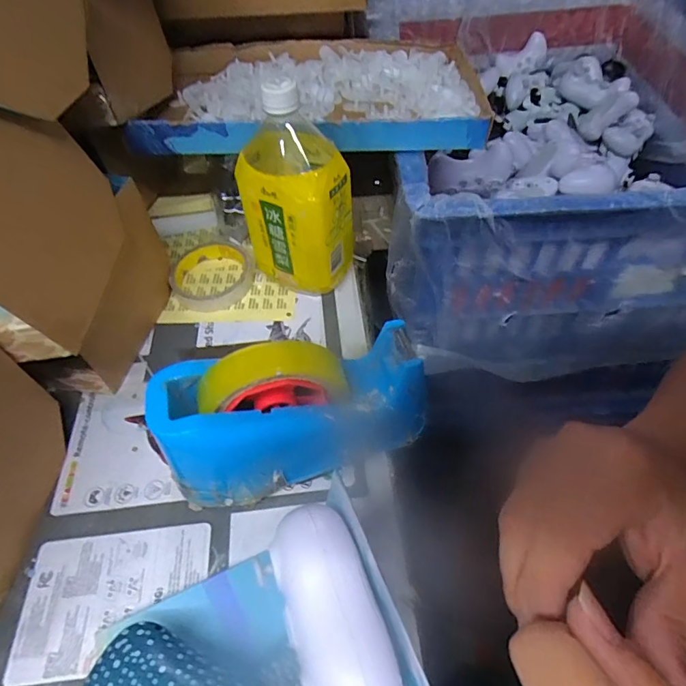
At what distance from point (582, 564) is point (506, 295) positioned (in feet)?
1.30

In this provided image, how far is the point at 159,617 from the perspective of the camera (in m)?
0.28

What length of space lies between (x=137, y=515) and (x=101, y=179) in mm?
275

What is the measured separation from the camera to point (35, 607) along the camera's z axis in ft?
1.06

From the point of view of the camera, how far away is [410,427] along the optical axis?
372mm

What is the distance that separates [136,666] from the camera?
225 millimetres

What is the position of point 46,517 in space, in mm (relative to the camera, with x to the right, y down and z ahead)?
(-236, 139, 362)

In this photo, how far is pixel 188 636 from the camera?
27.5 cm

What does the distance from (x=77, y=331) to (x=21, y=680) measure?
23.3cm

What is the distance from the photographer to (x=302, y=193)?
15.22 inches

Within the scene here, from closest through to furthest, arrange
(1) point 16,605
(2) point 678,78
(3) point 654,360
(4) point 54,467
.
(1) point 16,605 < (4) point 54,467 < (3) point 654,360 < (2) point 678,78

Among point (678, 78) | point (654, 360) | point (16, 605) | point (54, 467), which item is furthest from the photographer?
point (678, 78)

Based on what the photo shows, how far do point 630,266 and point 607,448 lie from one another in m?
0.40

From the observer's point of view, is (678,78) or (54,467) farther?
(678,78)

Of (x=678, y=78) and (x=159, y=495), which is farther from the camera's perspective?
(x=678, y=78)

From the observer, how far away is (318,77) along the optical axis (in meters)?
0.55

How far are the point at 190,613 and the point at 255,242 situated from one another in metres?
0.32

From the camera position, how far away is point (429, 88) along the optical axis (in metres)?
0.53

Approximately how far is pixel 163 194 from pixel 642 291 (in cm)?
60.3

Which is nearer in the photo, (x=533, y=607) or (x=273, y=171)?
(x=533, y=607)

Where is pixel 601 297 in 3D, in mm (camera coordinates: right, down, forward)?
(308, -54, 539)

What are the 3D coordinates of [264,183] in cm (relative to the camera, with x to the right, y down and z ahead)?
(-6.7, -13.7, 38.9)

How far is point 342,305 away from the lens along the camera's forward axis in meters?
0.49
